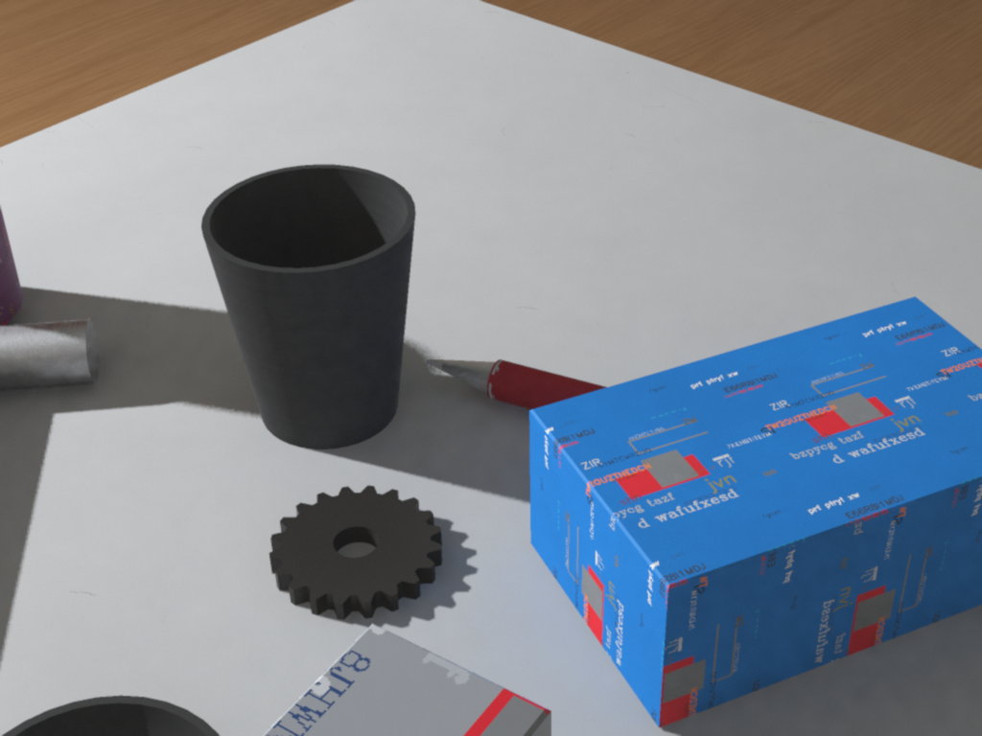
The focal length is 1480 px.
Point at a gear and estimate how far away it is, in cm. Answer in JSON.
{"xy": [365, 576], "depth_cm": 51.2}
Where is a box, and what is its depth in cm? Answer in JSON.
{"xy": [767, 504], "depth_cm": 45.6}
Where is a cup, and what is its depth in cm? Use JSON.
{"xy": [318, 315], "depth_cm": 53.3}
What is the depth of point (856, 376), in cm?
50.8
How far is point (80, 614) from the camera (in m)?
0.511
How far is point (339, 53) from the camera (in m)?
0.882
